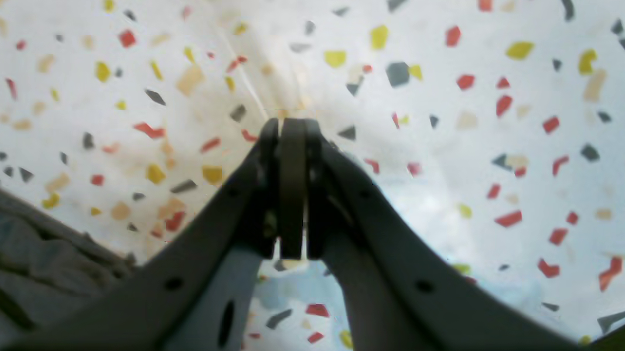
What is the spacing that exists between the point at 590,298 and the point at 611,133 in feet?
0.305

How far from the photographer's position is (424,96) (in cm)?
18.0

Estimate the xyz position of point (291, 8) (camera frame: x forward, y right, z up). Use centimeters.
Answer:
(17.8, -1.2, 9.4)

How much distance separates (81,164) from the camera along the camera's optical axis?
0.644ft

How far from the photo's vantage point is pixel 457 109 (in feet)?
0.589

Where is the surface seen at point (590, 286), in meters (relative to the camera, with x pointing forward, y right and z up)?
(0.188, 0.157, -0.063)

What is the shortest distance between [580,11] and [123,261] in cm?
29.9

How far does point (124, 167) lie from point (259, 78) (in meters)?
0.102

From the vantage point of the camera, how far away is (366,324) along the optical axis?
76mm

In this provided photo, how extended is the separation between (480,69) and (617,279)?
14.1 cm

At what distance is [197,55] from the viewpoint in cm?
18.4

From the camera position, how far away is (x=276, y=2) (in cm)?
17.8

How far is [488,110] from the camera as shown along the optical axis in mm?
179

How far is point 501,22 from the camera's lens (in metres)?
0.173

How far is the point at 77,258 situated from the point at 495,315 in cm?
21.4

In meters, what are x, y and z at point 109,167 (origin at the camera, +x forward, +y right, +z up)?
(0.195, -0.128, 0.005)

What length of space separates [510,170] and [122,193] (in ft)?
0.754

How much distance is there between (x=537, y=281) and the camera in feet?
0.620
